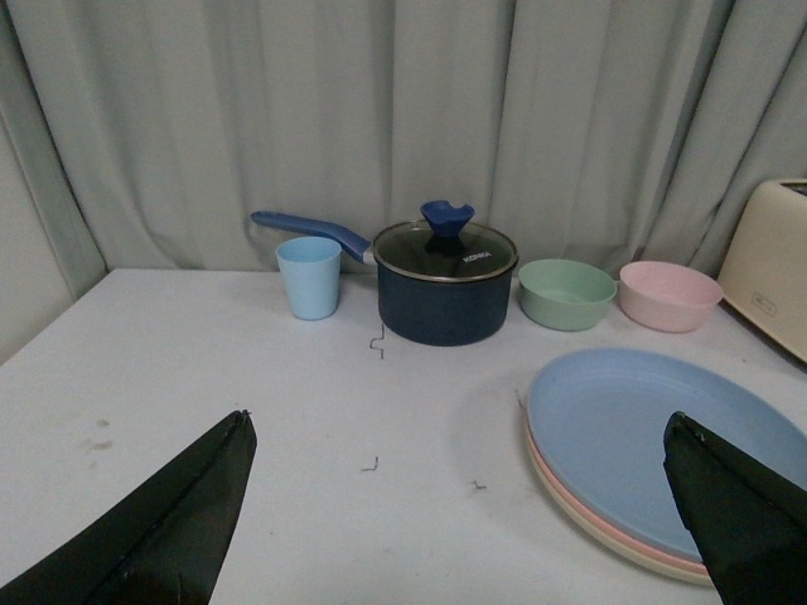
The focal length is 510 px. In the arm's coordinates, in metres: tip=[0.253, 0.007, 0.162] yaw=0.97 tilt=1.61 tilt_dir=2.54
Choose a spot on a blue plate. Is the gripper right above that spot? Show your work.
Blue plate: at (600, 406)
Where the gripper would land: below the picture
Offset right in the picture: about 0.186 m
Offset up in the picture: about 0.295 m
Picture right, in the arm's axes = (cos(yaw), sin(yaw)) = (cos(0.97), sin(0.97)) = (0.565, 0.825)
Picture up, in the arm's axes = (-sin(yaw), cos(yaw)) = (-0.825, 0.565)
Move = offset right * picture right + offset up * picture up = 0.186 * (0.565, 0.825) + 0.295 * (-0.825, 0.565) = (-0.138, 0.320) m
New position = tip + move = (0.253, 0.007) + (-0.138, 0.320) = (0.115, 0.327) m
Length of the move = sqrt((-0.138)^2 + 0.320^2) = 0.348 m
Lined up (within 0.02 m)? 0.348 >= 0.02, so no
